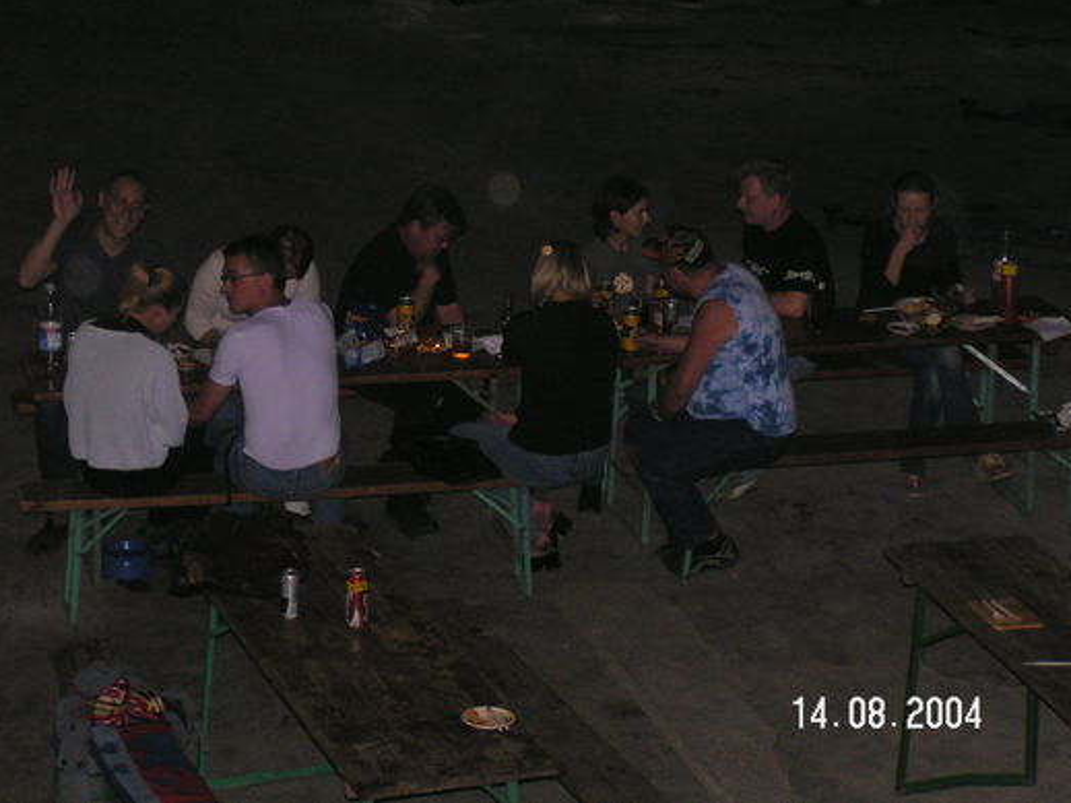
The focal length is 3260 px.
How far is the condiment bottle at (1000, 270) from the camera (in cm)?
1358.0
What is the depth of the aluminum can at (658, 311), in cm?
1325.6
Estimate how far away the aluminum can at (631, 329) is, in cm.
1306.4
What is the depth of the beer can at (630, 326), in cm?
1306.4
